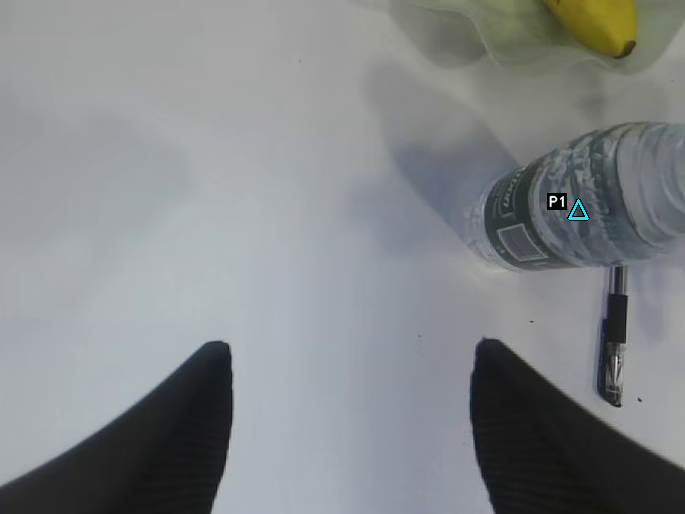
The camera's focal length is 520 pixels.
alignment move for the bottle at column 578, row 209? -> 9.5 cm right / 0.6 cm up
